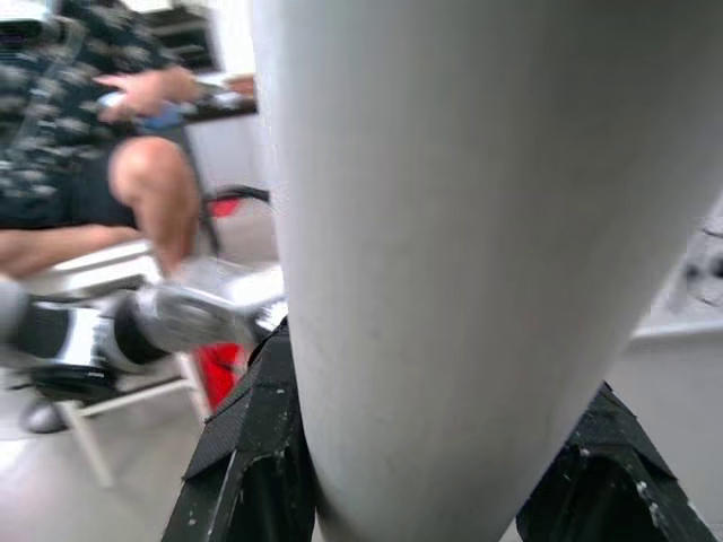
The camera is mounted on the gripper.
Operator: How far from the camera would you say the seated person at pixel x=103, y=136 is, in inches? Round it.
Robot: 44 inches
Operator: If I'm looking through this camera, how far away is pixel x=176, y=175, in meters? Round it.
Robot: 0.97 meters
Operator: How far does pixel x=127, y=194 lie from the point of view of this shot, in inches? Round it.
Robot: 38 inches
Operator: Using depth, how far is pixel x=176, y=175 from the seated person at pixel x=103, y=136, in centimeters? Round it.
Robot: 31 centimeters
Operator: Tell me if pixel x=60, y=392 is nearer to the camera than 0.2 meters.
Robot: no
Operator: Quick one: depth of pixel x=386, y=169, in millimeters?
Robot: 43 millimeters
